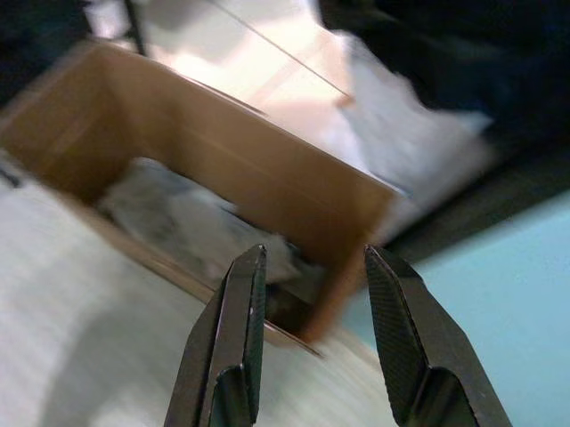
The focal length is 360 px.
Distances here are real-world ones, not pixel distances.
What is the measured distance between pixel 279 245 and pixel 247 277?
2.091 ft

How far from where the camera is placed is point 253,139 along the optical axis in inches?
19.93

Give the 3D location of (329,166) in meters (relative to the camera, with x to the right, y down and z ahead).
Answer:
(0.058, -0.055, 0.459)

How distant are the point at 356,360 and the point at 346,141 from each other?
1.787ft

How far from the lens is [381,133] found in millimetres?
675

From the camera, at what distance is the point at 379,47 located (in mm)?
517

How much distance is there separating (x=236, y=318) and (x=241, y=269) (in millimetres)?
17

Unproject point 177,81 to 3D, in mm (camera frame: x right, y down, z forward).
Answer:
(-144, -176, 492)

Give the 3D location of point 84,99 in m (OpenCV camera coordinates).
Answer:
(-0.284, -0.159, 0.517)

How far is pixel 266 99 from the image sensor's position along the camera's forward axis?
0.990 metres

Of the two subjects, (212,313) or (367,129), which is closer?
(212,313)

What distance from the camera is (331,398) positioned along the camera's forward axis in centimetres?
76.2

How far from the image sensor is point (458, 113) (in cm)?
48.6

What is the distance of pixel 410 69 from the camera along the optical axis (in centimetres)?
48.7

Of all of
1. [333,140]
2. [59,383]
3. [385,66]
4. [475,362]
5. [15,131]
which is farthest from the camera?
[333,140]

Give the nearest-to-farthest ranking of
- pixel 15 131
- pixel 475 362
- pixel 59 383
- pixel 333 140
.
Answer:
pixel 475 362 < pixel 15 131 < pixel 59 383 < pixel 333 140

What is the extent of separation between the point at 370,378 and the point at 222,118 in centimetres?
62.9

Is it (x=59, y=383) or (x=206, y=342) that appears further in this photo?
(x=59, y=383)

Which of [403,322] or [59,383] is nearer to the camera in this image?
[403,322]

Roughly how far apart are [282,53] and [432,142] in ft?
2.143

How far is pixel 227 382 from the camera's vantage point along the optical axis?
0.223 feet

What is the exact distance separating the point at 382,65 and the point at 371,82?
87mm

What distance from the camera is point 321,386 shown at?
766mm
